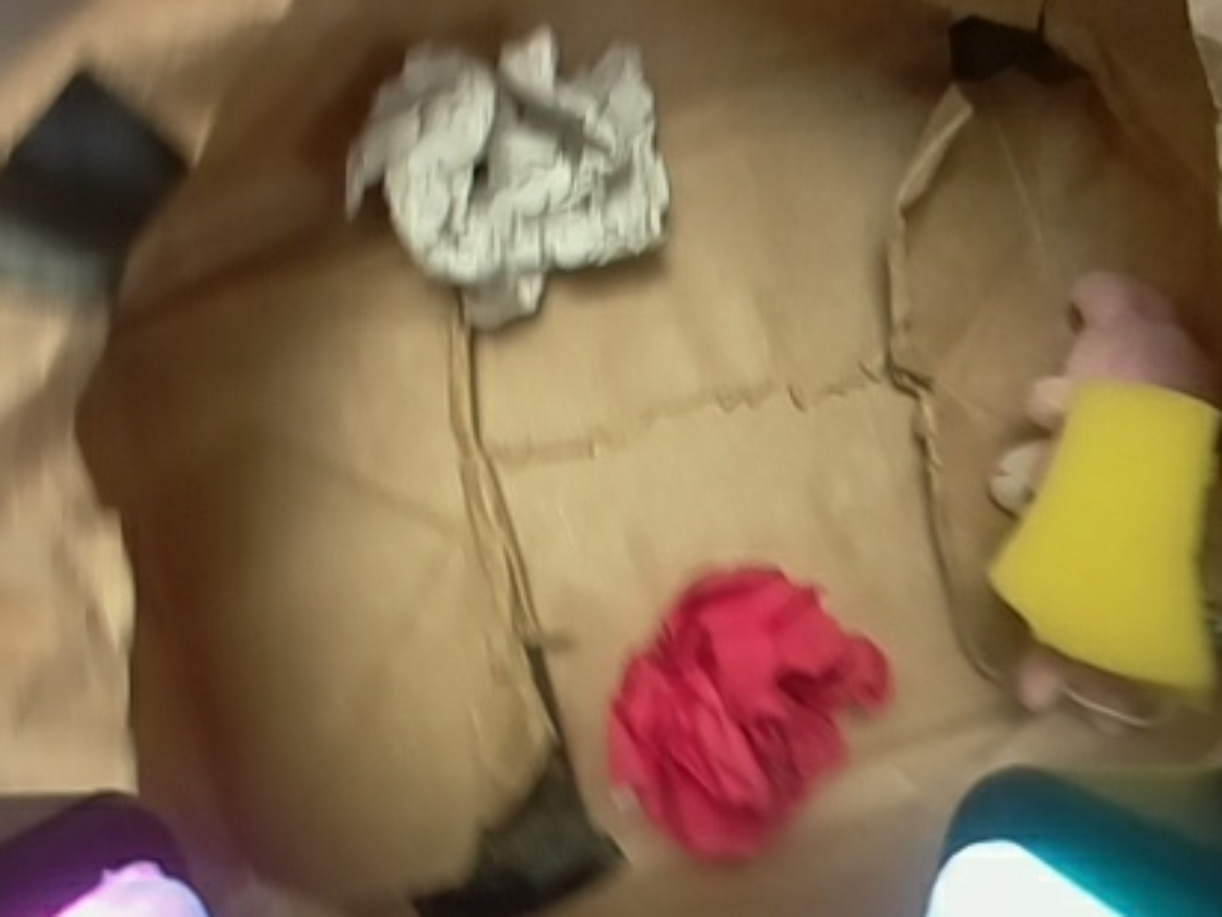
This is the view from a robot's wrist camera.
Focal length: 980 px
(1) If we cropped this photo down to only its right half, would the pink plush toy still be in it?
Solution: yes
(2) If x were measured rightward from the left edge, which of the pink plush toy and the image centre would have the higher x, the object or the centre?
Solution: the object
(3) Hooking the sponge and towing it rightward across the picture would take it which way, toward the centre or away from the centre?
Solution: away from the centre
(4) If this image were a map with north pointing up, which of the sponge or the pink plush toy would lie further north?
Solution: the pink plush toy
